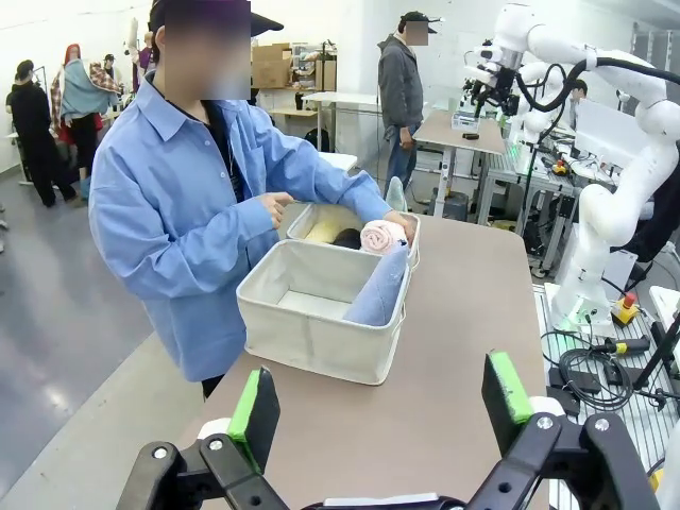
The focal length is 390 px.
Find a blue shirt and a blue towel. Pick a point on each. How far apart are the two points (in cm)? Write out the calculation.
Blue shirt: pixel (173, 234), depth ≈ 67.3 cm
Blue towel: pixel (372, 308), depth ≈ 68.2 cm
Difference in the image plane ≈ 39.2 cm
Depth difference = 68.2 - 67.3 = 0.9 cm
Distance = √(difference in the image plane² + depth difference²) = √(39.2² + 0.9²) = 39.2 cm
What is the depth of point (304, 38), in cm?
390.8
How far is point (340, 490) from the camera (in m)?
0.496
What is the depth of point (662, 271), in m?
2.634
